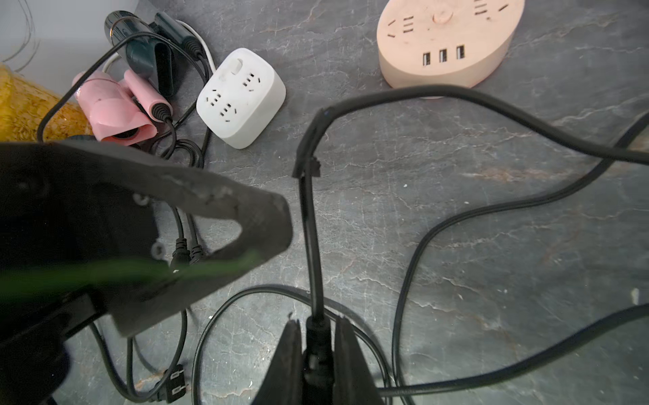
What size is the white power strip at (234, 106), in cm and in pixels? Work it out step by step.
True size ≈ 9.6 cm
Edge pixels: (213, 132), (269, 64)
Size in the image = √((269 - 213)² + (132 - 64)²) = 88 px
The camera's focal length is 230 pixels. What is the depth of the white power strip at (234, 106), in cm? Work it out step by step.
Distance = focal length × true size / size in the image = 230 × 9.6 / 88 = 25.1 cm
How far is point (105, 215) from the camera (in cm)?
7.5
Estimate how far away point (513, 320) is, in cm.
15.1
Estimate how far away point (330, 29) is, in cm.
27.1
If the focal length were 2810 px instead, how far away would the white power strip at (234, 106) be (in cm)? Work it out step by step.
Distance = focal length × true size / size in the image = 2810 × 9.6 / 88 = 306.5 cm
